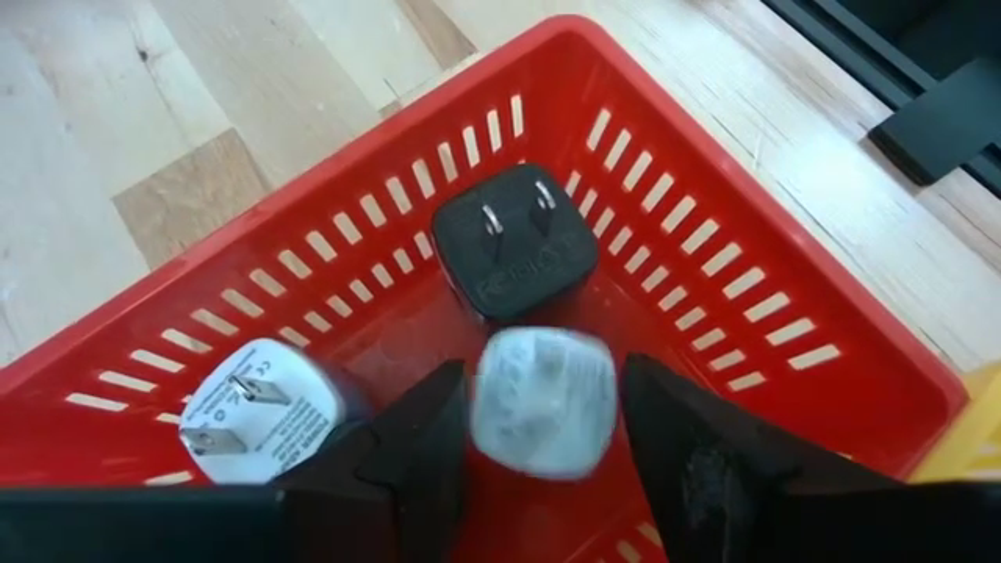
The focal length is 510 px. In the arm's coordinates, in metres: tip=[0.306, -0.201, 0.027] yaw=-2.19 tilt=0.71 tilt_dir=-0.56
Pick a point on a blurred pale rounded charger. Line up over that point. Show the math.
Blurred pale rounded charger: at (538, 398)
Going straight down, the gripper lands at: (550, 375)
Offset right in the picture ≈ -0.003 m
Offset up in the picture ≈ -0.006 m
Picture right, in the arm's axes = (cos(yaw), sin(yaw)) = (cos(-2.19), sin(-2.19)) = (-0.580, -0.814)
Picture up, in the arm's axes = (-sin(yaw), cos(yaw)) = (0.814, -0.580)
Move = offset right * picture right + offset up * picture up = -0.003 * (-0.580, -0.814) + (-0.006) * (0.814, -0.580) = (-0.003, 0.006) m
Target = tip + move = (0.306, -0.201) + (-0.003, 0.006) = (0.303, -0.195) m
Distance to move = sqrt((-0.003)^2 + 0.006^2) = 0.007 m
Lined up before the move (within 0.02 m)? 0.007 < 0.02, so yes
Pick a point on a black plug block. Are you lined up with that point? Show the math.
Black plug block: at (513, 240)
Going straight down, the gripper lands at: (550, 375)
Offset right in the picture ≈ -0.008 m
Offset up in the picture ≈ 0.031 m
Picture right, in the arm's axes = (cos(yaw), sin(yaw)) = (cos(-2.19), sin(-2.19)) = (-0.580, -0.814)
Picture up, in the arm's axes = (-sin(yaw), cos(yaw)) = (0.814, -0.580)
Move = offset right * picture right + offset up * picture up = -0.008 * (-0.580, -0.814) + 0.031 * (0.814, -0.580) = (0.030, -0.011) m
Target = tip + move = (0.306, -0.201) + (0.030, -0.011) = (0.336, -0.212) m
Distance to move = sqrt(0.030^2 + (-0.011)^2) = 0.032 m
Lined up (within 0.02 m)? 0.032 >= 0.02, so no
